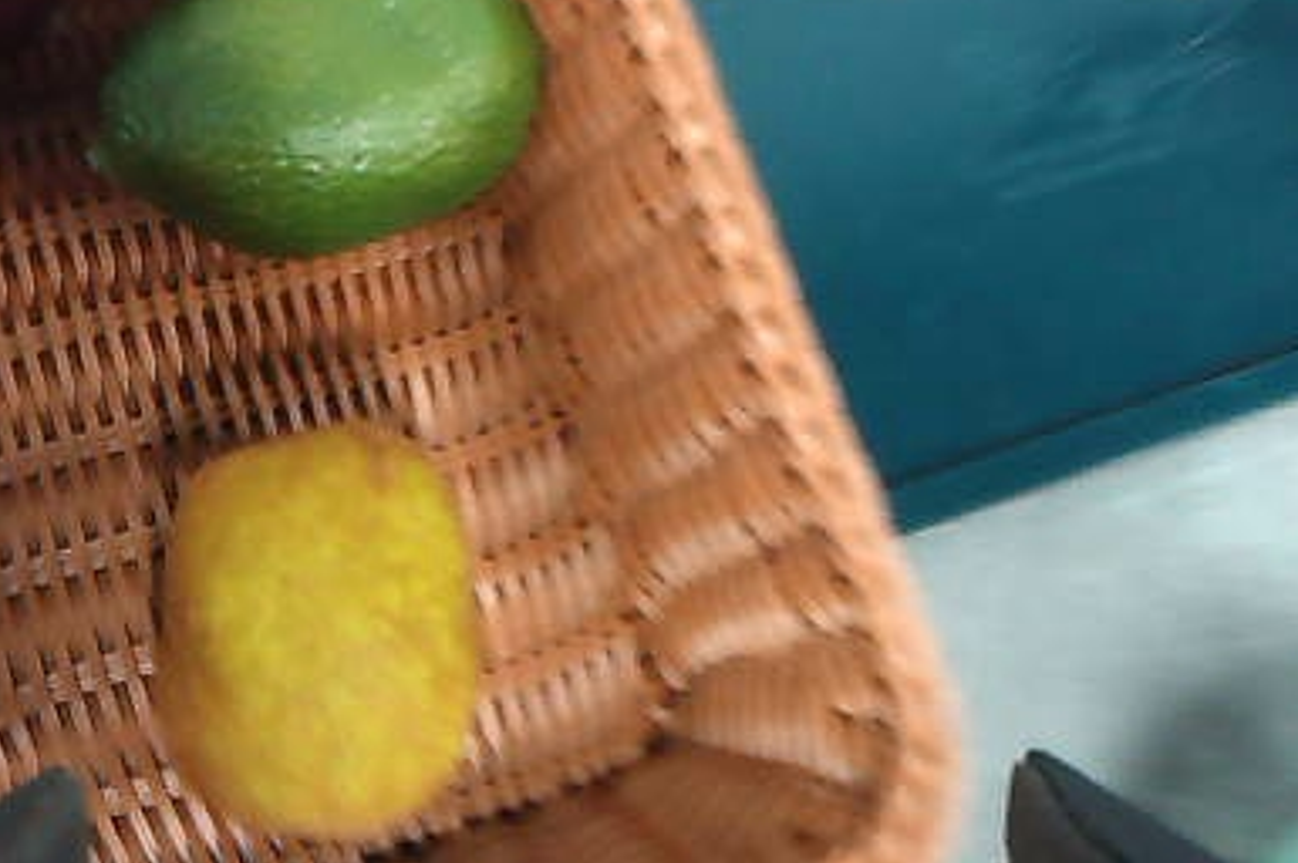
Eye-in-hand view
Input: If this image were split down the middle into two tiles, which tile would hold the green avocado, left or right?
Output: Left.
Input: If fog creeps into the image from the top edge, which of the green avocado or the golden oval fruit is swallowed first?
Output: The green avocado.
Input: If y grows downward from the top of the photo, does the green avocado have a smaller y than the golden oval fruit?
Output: Yes.
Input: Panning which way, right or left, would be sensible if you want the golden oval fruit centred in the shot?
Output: Left.
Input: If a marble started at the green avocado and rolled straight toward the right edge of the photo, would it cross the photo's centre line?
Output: Yes.
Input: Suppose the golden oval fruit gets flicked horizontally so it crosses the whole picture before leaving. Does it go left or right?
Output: Right.
